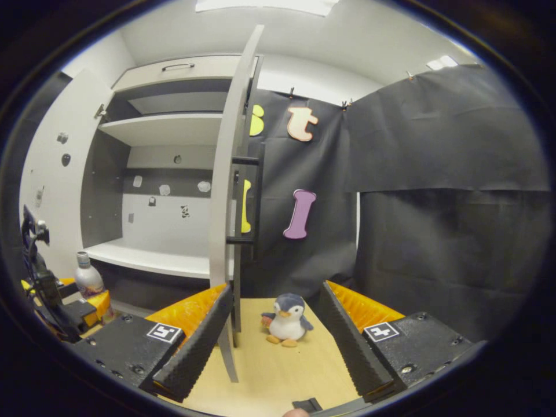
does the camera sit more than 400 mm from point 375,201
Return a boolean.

True

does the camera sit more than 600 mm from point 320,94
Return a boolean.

True

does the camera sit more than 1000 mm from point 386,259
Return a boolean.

False

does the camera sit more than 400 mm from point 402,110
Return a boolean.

True

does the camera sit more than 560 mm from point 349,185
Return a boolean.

True

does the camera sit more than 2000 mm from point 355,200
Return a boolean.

False

